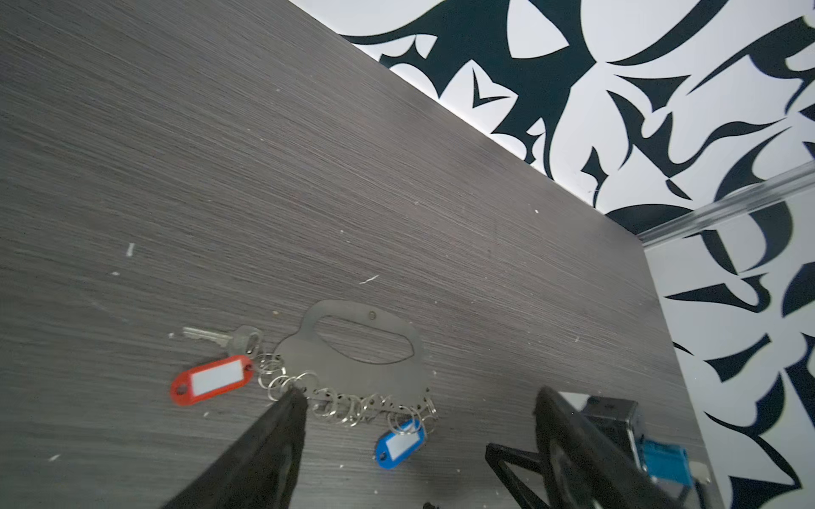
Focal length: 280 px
Distance from the claw tips to the silver key at (242, 342) is estimated at 7.5 inches.
In the left-right direction, the red key tag at (219, 377) is displaced from the claw by 5.6 inches left.
In the wrist view, the vertical jog that puts the tool tip in line with the blue-tagged key at (394, 446) is 6.8 inches down.
The lateral correction needed for the blue-tagged key at (394, 446) is to the left.
